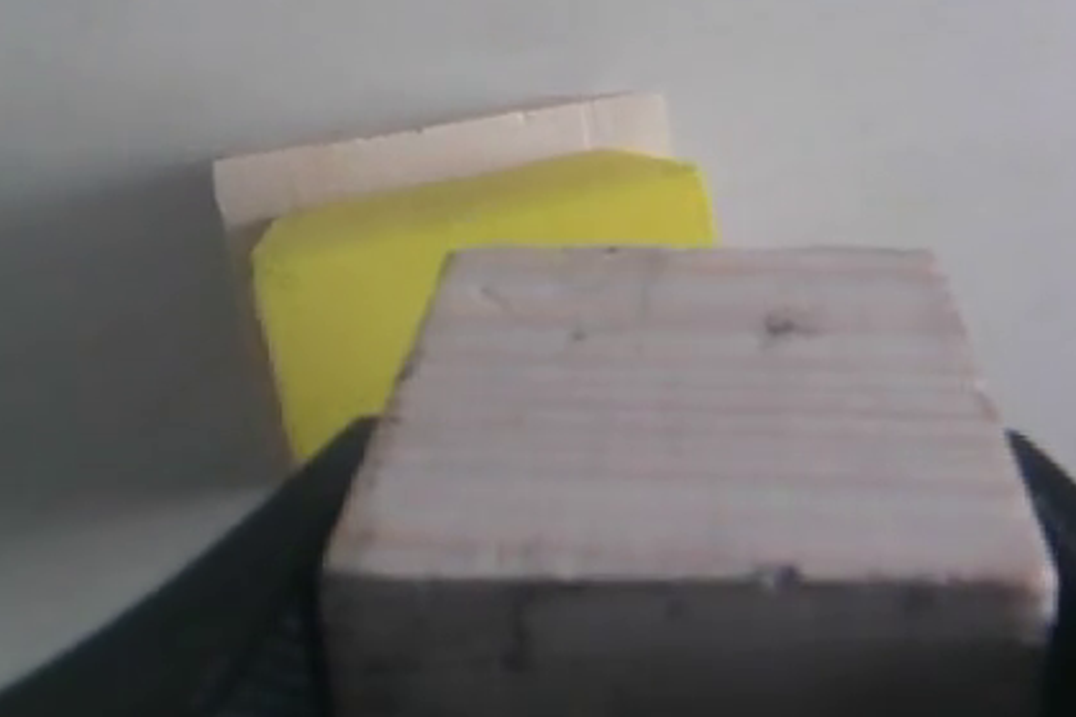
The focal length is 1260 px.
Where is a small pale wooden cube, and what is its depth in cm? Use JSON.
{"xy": [687, 577], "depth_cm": 7.9}
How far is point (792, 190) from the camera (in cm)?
32.0
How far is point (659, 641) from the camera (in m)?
0.081
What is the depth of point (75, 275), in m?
0.278
